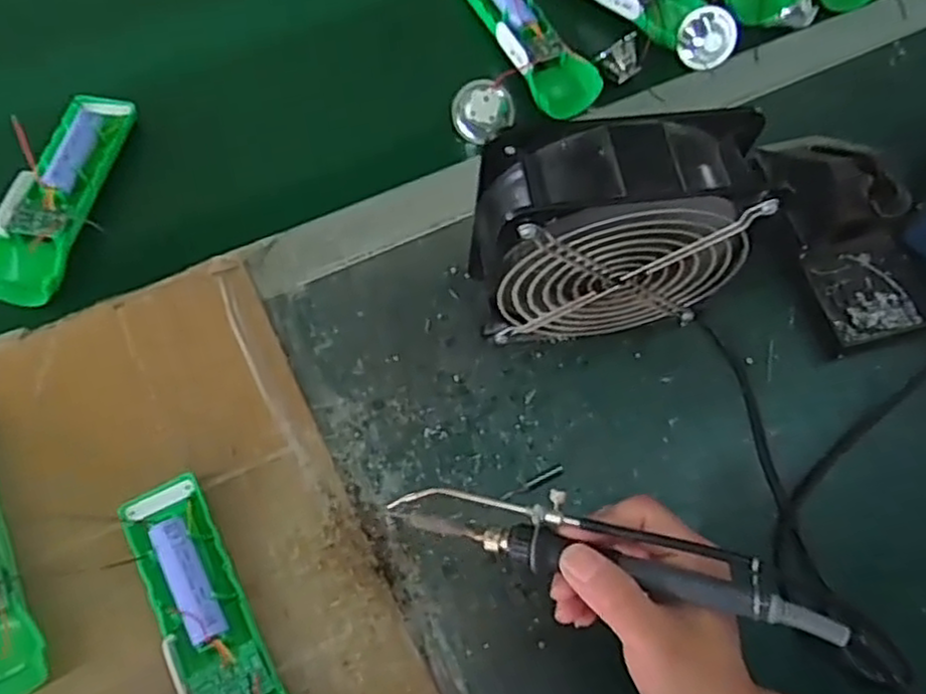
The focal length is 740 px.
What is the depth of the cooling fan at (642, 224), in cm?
42.5
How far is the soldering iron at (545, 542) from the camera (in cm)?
33.3
